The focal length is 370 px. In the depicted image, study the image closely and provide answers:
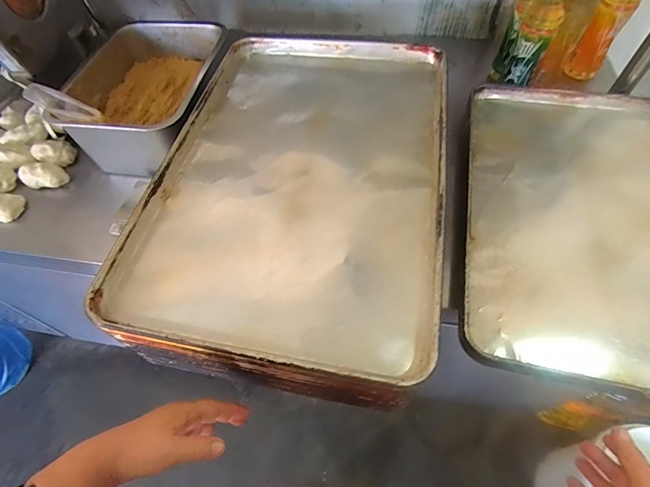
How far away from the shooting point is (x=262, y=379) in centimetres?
45.6

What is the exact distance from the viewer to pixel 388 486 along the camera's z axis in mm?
1097

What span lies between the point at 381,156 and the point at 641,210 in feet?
1.488

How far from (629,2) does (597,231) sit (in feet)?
1.613

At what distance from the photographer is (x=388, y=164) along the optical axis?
0.551m

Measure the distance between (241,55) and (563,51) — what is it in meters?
0.651

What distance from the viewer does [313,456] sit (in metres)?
1.154

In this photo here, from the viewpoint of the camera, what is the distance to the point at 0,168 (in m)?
0.714

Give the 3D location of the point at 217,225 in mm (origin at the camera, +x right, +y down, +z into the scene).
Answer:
(-150, -25, 503)

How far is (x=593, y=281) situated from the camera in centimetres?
56.2

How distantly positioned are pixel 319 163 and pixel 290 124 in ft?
0.347

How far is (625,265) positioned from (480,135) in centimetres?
37.4

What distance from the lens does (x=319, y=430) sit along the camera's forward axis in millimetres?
1196

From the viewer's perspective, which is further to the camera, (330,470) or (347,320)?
(330,470)

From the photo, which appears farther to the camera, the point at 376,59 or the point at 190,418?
the point at 376,59

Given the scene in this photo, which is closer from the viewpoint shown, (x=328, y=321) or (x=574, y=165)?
(x=328, y=321)

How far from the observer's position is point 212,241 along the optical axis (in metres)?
0.494

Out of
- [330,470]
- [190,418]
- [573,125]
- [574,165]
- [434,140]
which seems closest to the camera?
[190,418]

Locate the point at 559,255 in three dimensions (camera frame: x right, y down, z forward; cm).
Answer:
(37.0, 1.9, 59.3)

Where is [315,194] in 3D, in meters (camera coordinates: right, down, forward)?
(-0.014, -0.071, 0.533)

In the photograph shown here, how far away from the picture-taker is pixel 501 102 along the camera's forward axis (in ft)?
2.712

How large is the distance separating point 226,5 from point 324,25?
0.931ft

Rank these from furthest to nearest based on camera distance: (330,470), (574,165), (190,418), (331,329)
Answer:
(330,470) > (574,165) > (331,329) > (190,418)
